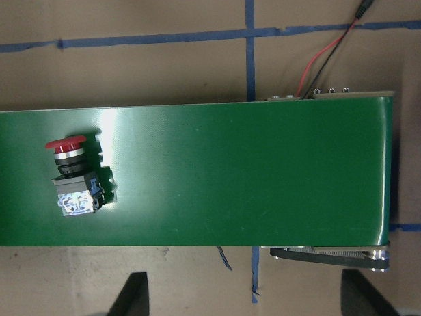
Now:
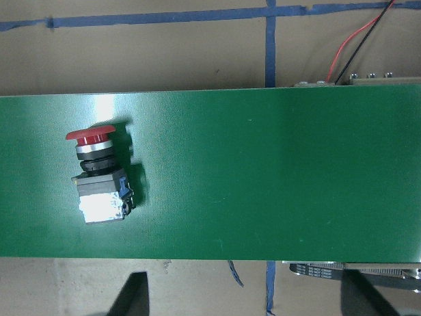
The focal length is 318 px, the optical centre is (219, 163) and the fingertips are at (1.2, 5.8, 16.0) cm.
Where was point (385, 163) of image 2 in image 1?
[342, 163]
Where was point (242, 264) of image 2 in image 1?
[231, 251]
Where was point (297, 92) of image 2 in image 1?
[268, 105]
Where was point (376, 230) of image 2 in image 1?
[338, 219]
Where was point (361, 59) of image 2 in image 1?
[327, 74]
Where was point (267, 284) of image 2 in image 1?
[252, 268]
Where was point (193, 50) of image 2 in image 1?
[183, 66]
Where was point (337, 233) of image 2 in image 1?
[306, 222]
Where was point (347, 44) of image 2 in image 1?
[315, 61]
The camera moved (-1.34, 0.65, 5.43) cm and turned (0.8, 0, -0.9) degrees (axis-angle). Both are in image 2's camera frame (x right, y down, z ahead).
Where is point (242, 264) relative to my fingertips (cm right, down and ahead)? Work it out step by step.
In image 1: (231, 251)
Lens distortion: small, but the shift is too small to rely on once the turn is undone
Depth by eye ≈ 36.0 cm
Right of the camera = (x − centre x) × depth ÷ focal length = (242 − 219) × 36.0 ÷ 318 = 2.6 cm
Down from the camera = (y − centre y) × depth ÷ focal length = (264 − 163) × 36.0 ÷ 318 = 11.4 cm
From the fingertips = (right, down, depth) − fingertips = (2.6, 11.4, 36.0) − (1.2, 5.8, 16.0) = (1.4, 5.6, 20.0) cm
If I closed now, would that point be between the fingertips? no
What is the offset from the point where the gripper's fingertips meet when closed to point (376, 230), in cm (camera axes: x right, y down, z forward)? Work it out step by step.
In image 1: (338, 219)
Lens distortion: small
With the camera's turn undone = (338, 219) rotated by (-0.8, 0, 0.9) degrees = (337, 225)
Shift in x = 337 − 376 = -39 px
Pixels from centre = 337 − 219 = 118 px
Depth = (focal length × move right − pixels from centre × move ahead) ÷ shift = (318 × (-1.34) − 118 × 5.43) ÷ (-39) = (-426.12 − 640.74) ÷ (-39) = -1066.86 ÷ (-39) = 27.4 cm
Right of the camera = (x − centre x) × depth ÷ focal length = (376 − 219) × 27.4 ÷ 318 = 13.5 cm
Down from the camera = (y − centre y) × depth ÷ focal length = (230 − 163) × 27.4 ÷ 318 = 5.8 cm
From the fingertips = (right, down, depth) − fingertips = (13.5, 5.8, 27.4) − (1.2, 5.8, 16.0) = (12.3, 0.0, 11.4) cm
If I closed now, would that point be between the fingertips? no
